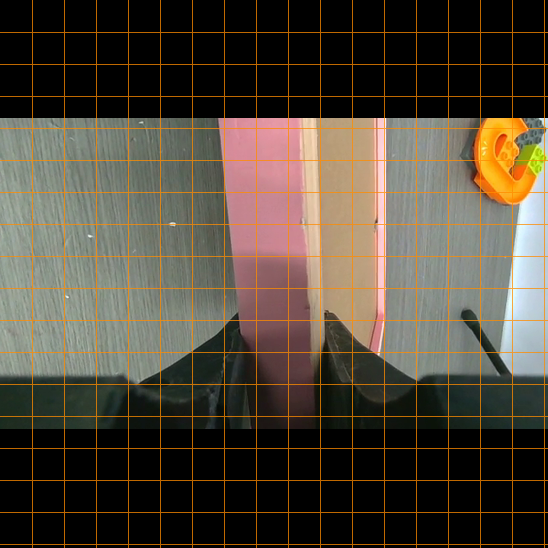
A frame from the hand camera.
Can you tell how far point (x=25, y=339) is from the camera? 0.284 m.
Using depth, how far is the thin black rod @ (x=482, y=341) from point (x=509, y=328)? It's about 0.145 m.
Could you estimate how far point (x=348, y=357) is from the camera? 0.092 m, roughly.
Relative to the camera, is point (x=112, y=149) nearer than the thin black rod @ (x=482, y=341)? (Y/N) Y
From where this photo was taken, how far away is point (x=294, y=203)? It's about 0.093 m away.
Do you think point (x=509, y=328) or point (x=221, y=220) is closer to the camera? The nearer one is point (x=221, y=220).
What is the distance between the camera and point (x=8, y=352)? Estimated at 0.281 m.
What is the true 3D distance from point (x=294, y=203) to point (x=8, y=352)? Somewhere around 0.285 m.
